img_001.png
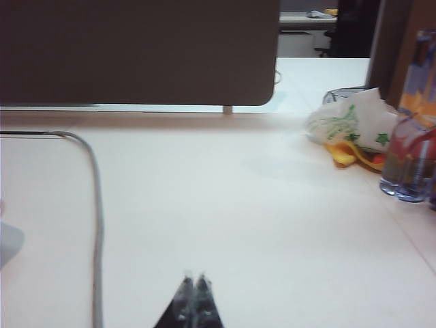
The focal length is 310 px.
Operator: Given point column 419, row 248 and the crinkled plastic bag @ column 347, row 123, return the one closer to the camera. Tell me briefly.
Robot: I'd say point column 419, row 248.
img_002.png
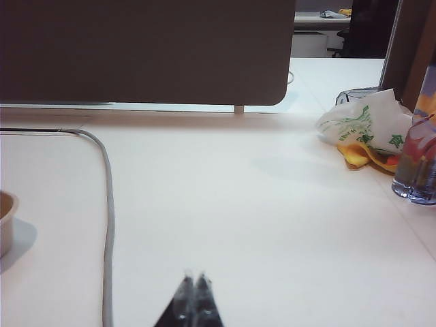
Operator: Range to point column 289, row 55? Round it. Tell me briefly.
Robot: Maybe 0.60 m.
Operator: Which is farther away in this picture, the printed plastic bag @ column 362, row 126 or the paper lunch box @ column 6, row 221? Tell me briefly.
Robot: I'd go with the printed plastic bag.
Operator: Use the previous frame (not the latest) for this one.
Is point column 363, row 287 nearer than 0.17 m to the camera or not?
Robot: No.
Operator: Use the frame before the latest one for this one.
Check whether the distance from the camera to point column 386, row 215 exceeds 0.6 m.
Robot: No.
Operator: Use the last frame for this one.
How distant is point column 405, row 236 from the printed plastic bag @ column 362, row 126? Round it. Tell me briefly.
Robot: Looks like 0.21 m.
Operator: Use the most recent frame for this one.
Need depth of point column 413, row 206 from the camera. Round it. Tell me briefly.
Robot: Roughly 0.39 m.
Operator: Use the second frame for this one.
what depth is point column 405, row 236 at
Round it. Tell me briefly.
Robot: Roughly 0.34 m.
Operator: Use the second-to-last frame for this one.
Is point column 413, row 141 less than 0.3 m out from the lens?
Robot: No.
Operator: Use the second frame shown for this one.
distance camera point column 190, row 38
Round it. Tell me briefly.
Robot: About 0.59 m.
